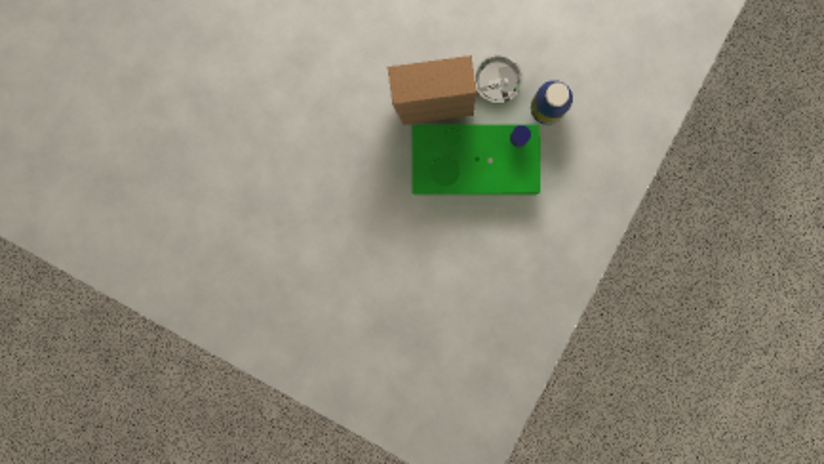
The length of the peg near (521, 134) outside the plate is 0.048 m.
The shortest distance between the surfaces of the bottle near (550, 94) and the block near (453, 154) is 0.011 m.
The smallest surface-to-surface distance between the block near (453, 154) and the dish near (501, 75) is 0.037 m.
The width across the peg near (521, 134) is 0.025 m.
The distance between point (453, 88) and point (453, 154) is 0.158 m.
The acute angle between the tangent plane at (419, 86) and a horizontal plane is 0 deg.
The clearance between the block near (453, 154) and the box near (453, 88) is 0.008 m.
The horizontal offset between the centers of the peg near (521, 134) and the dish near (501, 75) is 0.096 m.
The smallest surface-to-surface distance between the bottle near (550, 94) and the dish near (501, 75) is 0.023 m.
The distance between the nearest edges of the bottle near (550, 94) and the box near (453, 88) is 0.085 m.
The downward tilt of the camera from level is 87 deg.
